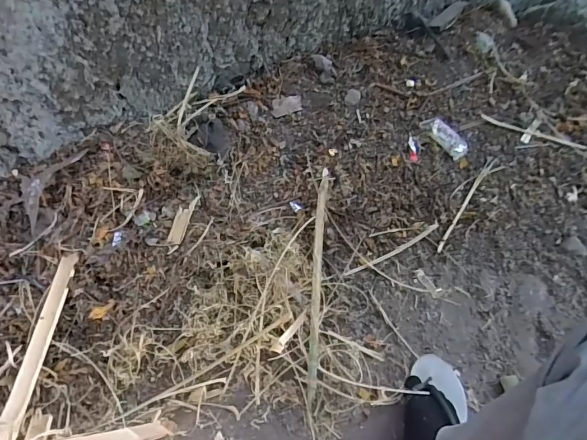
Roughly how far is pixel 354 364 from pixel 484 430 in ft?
0.856

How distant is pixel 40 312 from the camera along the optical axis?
0.729 meters

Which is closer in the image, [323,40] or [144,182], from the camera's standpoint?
[144,182]

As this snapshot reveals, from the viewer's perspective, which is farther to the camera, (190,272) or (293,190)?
(293,190)

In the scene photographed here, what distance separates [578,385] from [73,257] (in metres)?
0.805

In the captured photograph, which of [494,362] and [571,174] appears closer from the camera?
[494,362]

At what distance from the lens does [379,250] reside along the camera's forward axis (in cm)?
91.9

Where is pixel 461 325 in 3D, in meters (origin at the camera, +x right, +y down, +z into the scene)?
(0.338, 0.213, 0.836)

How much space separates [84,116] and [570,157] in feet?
3.884

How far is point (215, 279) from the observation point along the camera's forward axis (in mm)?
815

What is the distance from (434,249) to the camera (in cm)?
93.2

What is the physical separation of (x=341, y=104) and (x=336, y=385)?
0.661 meters

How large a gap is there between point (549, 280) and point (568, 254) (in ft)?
0.289

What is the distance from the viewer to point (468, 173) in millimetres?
1032

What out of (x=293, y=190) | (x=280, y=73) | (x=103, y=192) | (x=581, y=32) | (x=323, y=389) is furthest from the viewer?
(x=581, y=32)

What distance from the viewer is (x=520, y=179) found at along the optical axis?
1.026m

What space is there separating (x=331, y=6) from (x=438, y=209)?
57.4cm

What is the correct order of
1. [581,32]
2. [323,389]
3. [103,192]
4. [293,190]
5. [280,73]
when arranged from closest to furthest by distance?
1. [323,389]
2. [103,192]
3. [293,190]
4. [280,73]
5. [581,32]

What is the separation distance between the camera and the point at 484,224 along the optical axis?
3.147 feet

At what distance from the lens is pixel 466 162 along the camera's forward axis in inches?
41.16

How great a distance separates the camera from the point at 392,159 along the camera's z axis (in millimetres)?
1005

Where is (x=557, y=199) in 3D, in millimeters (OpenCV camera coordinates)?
(643, -50, 1021)

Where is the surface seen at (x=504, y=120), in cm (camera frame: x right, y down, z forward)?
(56.4, -26.7, 111.5)
